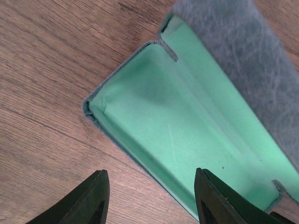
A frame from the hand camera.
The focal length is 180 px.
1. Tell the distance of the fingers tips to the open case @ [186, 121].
Approximately 5.9 centimetres.
